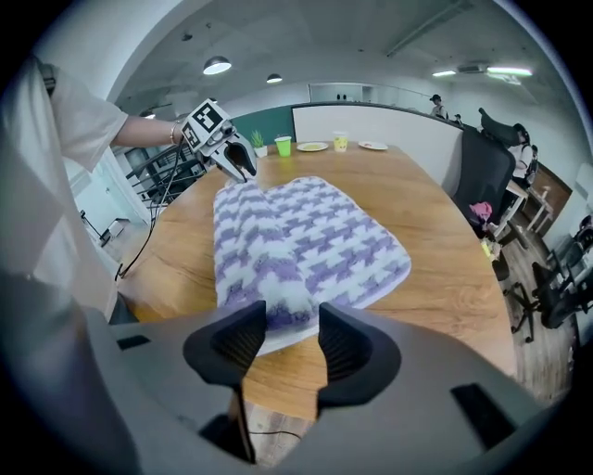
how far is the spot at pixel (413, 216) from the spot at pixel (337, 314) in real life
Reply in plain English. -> It's about 11.6 inches.
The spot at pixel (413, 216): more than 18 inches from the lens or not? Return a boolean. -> False
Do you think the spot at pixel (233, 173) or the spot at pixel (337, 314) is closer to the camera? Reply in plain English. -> Going with the spot at pixel (337, 314).
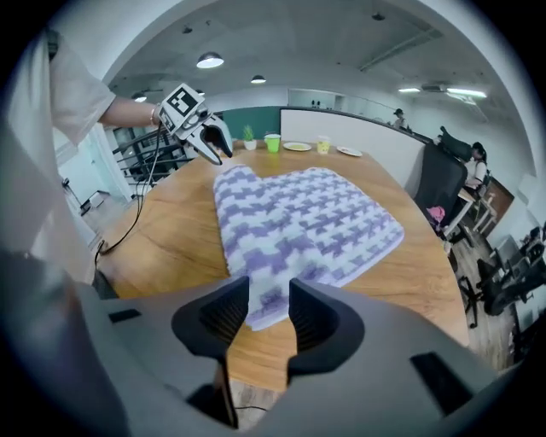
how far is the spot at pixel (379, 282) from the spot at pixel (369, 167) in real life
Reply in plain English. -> It's about 21.1 inches.
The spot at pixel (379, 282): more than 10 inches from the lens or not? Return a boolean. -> False
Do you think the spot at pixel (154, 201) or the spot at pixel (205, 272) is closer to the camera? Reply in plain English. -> Going with the spot at pixel (205, 272).
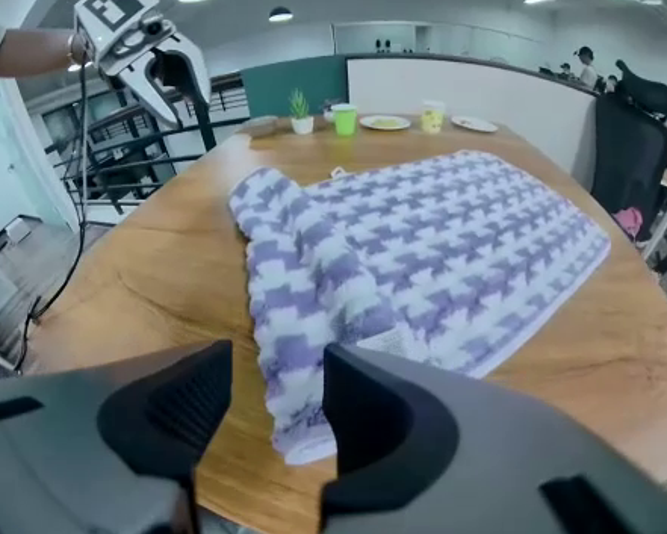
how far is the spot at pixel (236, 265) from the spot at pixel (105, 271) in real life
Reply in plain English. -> It's about 8.3 inches.
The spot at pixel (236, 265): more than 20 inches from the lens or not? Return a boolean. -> False
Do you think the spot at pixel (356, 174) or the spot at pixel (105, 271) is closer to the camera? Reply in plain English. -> Going with the spot at pixel (105, 271).
